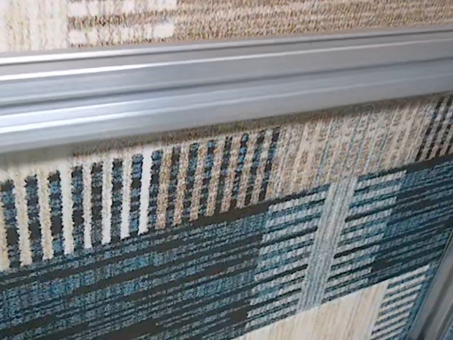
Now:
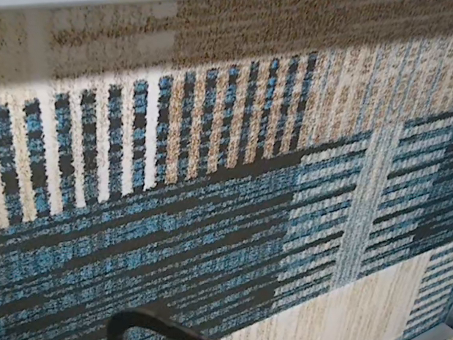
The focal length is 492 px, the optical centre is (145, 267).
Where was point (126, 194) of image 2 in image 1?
[123, 238]
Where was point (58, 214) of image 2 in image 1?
[69, 254]
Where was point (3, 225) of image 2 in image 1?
[27, 262]
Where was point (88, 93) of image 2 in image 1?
[97, 165]
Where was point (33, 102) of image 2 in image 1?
[55, 173]
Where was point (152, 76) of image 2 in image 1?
[146, 151]
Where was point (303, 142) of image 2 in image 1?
[270, 194]
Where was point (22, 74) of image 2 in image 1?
[48, 154]
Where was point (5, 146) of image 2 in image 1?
[32, 205]
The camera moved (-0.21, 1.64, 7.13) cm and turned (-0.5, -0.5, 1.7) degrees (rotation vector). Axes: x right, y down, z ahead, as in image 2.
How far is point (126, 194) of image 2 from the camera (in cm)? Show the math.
Same point in image 1: (123, 238)
Lens distortion: small, but non-square pixels can throw off triangulation
Depth by eye: about 27.7 cm
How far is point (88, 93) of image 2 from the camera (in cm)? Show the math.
Same point in image 1: (97, 165)
Lens distortion: small, but non-square pixels can throw off triangulation
Depth by eye: about 23.7 cm
